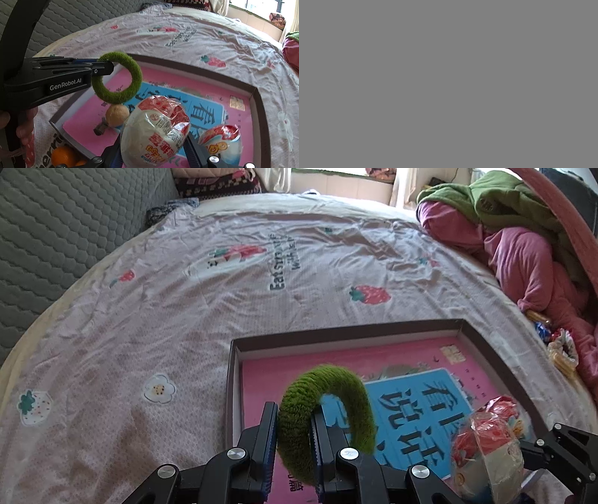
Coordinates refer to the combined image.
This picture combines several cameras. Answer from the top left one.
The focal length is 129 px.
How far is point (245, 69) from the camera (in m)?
0.305
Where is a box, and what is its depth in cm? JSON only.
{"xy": [255, 101], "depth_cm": 19.5}
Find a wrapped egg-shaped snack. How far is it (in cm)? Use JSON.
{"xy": [157, 133], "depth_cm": 8.3}
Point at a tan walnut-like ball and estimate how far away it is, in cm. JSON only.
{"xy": [116, 115], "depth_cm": 16.5}
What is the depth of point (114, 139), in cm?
16.4
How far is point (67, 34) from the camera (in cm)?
53.0
